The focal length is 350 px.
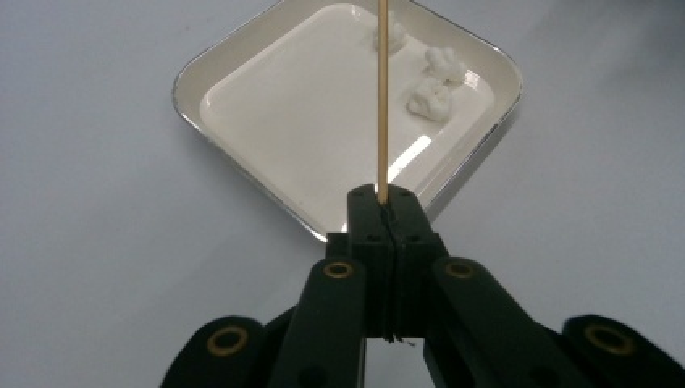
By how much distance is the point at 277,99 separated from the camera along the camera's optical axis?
0.672ft

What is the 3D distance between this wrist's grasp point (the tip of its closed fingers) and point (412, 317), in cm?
4.1

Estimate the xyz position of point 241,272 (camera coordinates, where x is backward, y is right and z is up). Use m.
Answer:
(-0.162, -0.047, -0.036)

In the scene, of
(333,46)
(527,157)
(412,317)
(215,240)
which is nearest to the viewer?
(412,317)

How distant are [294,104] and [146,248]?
10.9 centimetres

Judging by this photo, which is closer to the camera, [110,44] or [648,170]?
[648,170]

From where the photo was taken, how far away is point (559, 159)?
0.621ft

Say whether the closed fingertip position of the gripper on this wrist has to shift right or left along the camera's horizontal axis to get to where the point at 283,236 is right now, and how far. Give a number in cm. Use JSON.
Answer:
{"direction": "left", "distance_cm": 3.8}

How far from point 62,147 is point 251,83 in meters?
0.11

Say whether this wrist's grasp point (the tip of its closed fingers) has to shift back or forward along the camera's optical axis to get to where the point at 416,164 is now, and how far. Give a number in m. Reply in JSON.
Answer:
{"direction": "forward", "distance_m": 0.072}

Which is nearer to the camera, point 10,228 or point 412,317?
point 412,317

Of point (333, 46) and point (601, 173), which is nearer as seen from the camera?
point (601, 173)

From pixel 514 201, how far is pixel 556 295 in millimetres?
48

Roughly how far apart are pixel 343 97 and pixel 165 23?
5.40 inches

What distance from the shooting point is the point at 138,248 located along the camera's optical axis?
167 millimetres

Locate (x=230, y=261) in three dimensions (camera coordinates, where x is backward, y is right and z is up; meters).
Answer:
(-0.164, -0.053, -0.031)

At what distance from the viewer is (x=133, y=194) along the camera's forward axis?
0.588ft

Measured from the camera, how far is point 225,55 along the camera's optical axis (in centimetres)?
20.5

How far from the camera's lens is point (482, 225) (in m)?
0.17

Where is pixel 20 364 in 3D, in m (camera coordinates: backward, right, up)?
(-0.145, -0.134, -0.071)

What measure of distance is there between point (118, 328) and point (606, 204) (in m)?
0.24

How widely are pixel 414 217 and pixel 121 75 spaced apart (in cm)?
21.4

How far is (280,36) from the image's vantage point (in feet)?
0.74

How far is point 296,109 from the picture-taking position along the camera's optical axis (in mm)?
202

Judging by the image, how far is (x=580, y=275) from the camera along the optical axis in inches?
6.38

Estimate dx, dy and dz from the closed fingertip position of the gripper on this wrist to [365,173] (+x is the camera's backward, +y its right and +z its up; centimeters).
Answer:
(-7.0, 0.2, 1.8)

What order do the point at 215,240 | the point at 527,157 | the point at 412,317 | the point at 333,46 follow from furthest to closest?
the point at 333,46, the point at 527,157, the point at 215,240, the point at 412,317
